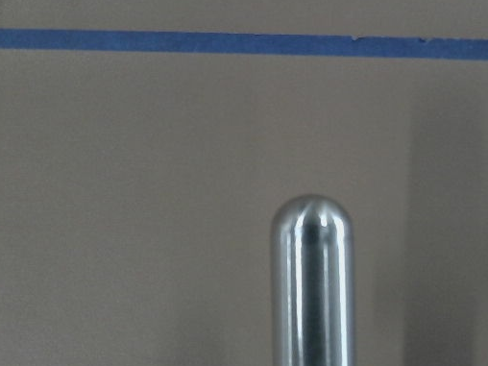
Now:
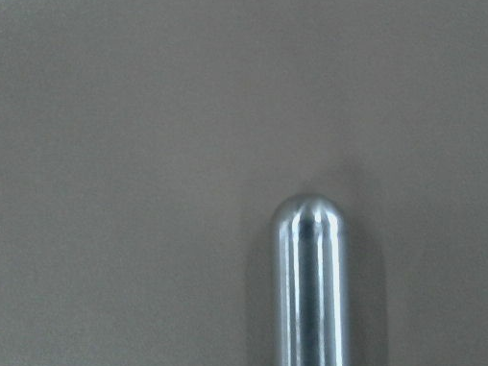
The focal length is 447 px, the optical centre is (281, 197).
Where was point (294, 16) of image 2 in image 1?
[426, 84]
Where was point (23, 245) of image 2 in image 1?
[207, 237]
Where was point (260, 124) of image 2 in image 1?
[395, 159]
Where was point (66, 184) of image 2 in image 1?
[246, 193]
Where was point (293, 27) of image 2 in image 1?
[424, 92]
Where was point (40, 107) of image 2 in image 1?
[232, 135]
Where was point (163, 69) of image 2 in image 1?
[327, 115]
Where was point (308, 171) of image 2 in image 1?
[429, 196]
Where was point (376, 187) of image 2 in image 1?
[478, 211]
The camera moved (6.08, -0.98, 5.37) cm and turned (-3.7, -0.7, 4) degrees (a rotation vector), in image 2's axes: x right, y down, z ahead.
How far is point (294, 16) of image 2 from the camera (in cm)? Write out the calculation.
In image 1: (426, 84)
Lens distortion: small
With the camera's turn undone = (426, 84) rotated by (3.7, 0.7, -4) degrees = (425, 42)
Disparity in x = 425 − 294 = 131 px
Pixels from centre = 425 − 281 = 144 px
Depth = (focal length × move right − pixels from centre × move ahead) ÷ disparity = (447 × 6.08 − 144 × 5.37) ÷ 131 = (2717.76 − 773.28) ÷ 131 = 1944.48 ÷ 131 = 14.8 cm
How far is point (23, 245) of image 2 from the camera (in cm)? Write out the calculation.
In image 1: (207, 237)
Lens distortion: small
With the camera's turn undone = (207, 237) rotated by (3.7, 0.7, -4) degrees = (215, 213)
Disparity in x = 215 − 23 = 192 px
Pixels from centre = 215 − 281 = -66 px
Depth = (focal length × move right − pixels from centre × move ahead) ÷ disparity = (447 × 6.08 − (-66) × 5.37) ÷ 192 = (2717.76 − (-354.42)) ÷ 192 = 3072.18 ÷ 192 = 16.0 cm
